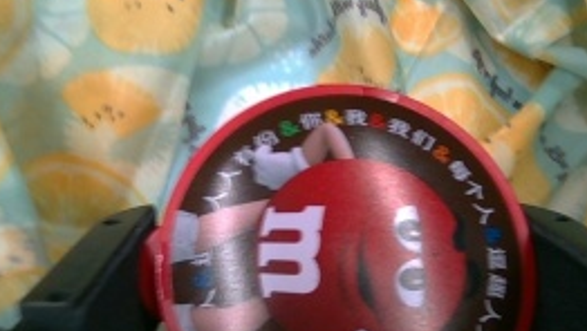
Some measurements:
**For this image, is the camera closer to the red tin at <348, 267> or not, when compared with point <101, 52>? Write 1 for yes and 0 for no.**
1

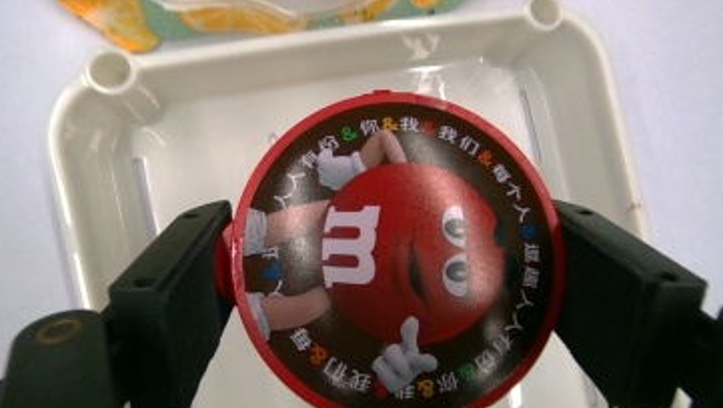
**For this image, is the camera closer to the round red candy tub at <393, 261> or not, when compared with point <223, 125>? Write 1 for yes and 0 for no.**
1

